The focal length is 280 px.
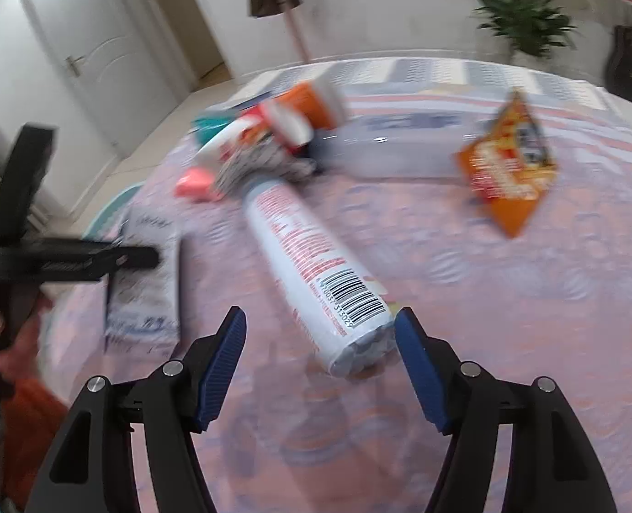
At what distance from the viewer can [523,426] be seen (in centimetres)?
5.0

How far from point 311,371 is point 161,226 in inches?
6.87

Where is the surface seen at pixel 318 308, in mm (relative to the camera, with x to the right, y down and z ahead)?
(1, 25, 132)

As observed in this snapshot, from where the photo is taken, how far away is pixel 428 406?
7.0 cm

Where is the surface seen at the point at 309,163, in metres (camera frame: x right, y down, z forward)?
(-0.006, -0.080, 0.235)

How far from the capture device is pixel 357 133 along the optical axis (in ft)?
0.701

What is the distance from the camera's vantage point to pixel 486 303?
152 millimetres

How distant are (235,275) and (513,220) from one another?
21.8cm

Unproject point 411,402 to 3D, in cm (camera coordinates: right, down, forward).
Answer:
(5.2, 8.2, 13.5)

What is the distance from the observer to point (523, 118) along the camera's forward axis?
0.529 feet

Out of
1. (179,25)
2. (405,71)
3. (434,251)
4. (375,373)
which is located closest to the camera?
(375,373)

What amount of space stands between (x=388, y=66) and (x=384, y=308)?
1.459 ft

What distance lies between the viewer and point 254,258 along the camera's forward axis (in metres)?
0.226

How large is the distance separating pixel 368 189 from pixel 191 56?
10.606 feet

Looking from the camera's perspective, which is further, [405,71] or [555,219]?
[405,71]

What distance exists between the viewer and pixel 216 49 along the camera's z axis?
255.0cm

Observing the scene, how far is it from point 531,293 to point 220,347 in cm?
18.0

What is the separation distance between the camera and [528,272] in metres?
0.151

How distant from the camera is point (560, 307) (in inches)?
5.10

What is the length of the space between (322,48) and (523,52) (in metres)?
1.168

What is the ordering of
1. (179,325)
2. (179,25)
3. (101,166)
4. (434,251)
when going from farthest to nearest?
(179,25) → (101,166) → (179,325) → (434,251)

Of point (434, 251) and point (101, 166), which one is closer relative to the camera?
point (434, 251)
